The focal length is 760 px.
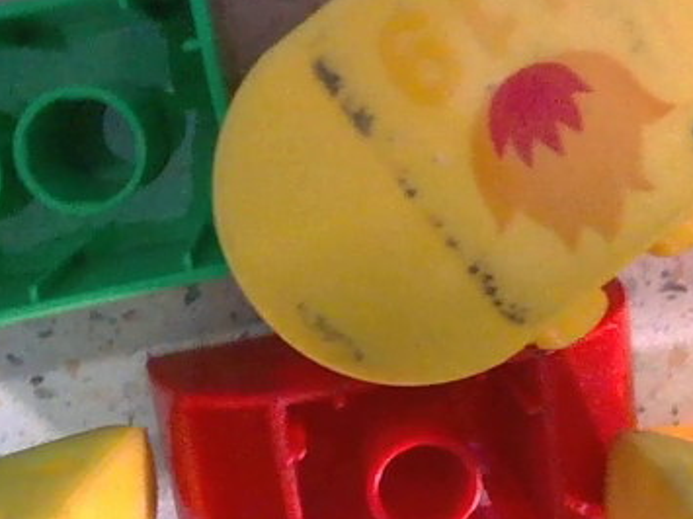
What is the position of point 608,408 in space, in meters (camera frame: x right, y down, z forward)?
(0.031, 0.018, 0.092)

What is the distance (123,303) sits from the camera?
104 mm

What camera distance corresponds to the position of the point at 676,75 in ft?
0.23

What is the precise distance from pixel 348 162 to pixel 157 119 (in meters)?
0.03

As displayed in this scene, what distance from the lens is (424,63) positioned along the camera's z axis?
6.8cm

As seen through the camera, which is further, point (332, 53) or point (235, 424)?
point (235, 424)

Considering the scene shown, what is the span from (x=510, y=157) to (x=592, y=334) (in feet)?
0.10

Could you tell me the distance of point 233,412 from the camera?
0.286ft

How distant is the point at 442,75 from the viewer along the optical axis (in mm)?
68

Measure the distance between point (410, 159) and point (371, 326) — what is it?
0.65 inches

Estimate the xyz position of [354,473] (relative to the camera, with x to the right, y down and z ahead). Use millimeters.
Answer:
(1, 25, 92)

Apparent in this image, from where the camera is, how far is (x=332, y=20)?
0.07 m

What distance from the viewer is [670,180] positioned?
2.85 inches

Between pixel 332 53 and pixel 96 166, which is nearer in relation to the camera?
pixel 332 53

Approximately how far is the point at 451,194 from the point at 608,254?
0.056 feet

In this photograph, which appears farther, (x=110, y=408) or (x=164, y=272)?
(x=110, y=408)

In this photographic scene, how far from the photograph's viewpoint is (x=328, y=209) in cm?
7.1

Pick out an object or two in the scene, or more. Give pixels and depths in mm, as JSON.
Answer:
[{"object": "red lego", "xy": [407, 477], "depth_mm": 93}]
